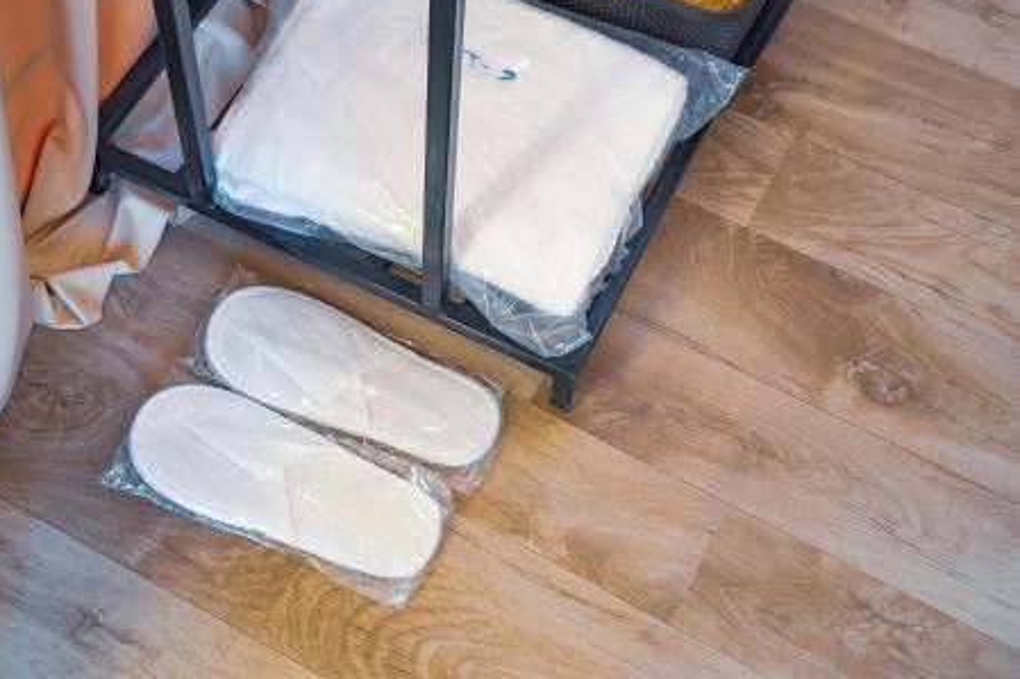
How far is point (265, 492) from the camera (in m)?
1.174
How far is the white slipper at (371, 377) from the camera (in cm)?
122.5
